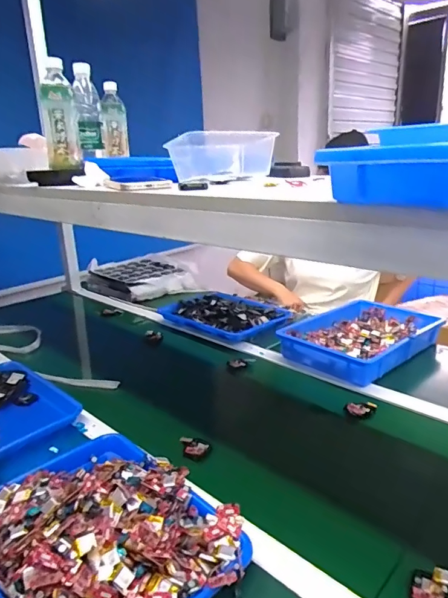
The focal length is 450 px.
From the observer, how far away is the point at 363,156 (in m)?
0.330

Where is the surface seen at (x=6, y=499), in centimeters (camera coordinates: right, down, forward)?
(-27.9, 25.7, 57.6)

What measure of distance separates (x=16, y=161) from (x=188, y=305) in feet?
1.869

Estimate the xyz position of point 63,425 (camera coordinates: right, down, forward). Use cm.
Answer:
(-28.0, 22.1, 78.3)

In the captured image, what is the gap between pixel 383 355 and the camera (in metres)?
0.894

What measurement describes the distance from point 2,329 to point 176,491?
2.809 feet

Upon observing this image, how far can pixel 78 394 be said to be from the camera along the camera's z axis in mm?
928

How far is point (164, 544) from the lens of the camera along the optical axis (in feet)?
1.591

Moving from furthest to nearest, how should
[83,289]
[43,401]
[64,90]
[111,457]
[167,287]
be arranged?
[83,289] > [167,287] > [43,401] > [64,90] > [111,457]

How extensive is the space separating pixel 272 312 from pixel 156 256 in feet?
2.052

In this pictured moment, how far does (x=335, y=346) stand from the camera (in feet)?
3.273

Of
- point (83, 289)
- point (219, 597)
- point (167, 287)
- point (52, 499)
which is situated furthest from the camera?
point (83, 289)

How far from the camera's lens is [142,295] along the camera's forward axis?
1.411 meters

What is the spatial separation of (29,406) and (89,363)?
0.853 metres

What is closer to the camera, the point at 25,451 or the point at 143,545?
the point at 143,545

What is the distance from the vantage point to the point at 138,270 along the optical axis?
1565 mm

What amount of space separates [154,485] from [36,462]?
0.273m

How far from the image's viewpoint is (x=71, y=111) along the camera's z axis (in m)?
0.805

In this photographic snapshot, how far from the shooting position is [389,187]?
32.8 cm

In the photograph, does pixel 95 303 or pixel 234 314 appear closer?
pixel 234 314

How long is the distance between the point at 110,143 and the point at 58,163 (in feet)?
0.798

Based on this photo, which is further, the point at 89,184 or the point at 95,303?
the point at 95,303

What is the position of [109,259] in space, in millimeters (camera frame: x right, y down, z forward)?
(-442, -151, 1727)
